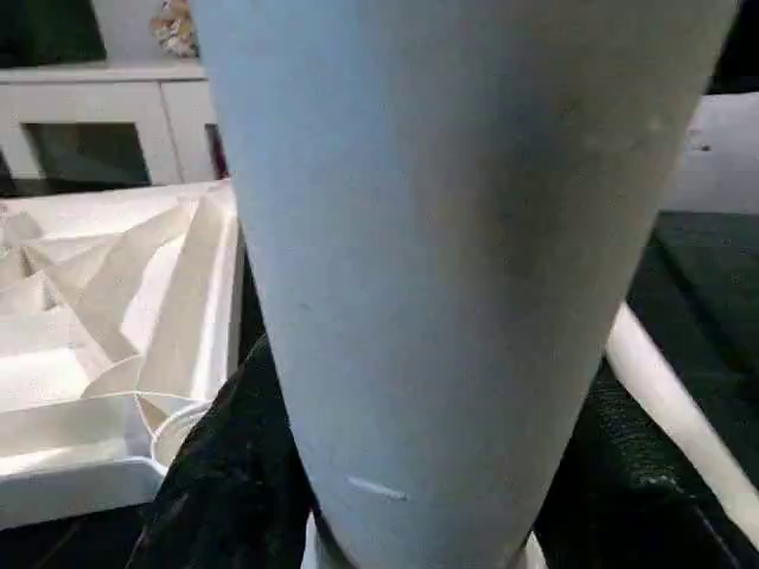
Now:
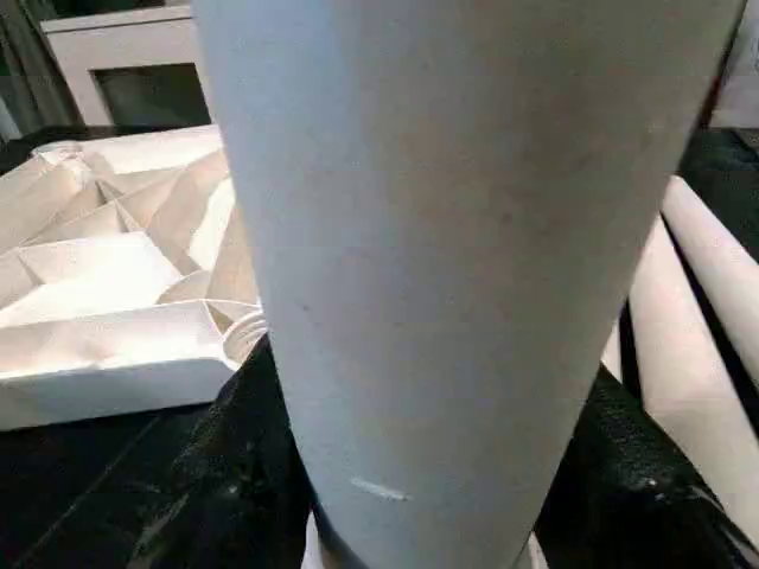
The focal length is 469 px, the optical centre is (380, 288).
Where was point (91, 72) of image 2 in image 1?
[24, 126]
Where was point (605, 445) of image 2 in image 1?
on the gripper
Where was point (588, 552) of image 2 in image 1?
on the gripper
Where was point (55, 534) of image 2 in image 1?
out of view
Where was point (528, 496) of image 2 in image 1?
on the gripper
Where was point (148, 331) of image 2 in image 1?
[69, 429]
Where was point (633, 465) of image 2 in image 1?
on the gripper
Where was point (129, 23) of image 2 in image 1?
[69, 81]
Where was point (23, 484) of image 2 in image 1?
out of view
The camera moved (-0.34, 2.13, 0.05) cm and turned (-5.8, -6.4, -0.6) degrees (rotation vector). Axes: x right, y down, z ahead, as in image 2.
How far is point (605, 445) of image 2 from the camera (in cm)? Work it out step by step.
In image 1: it moves with the camera, so can't triangulate
Depth ≈ 6.8 cm
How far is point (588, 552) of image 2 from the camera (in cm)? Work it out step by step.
In image 1: it moves with the camera, so can't triangulate
Depth ≈ 7.0 cm
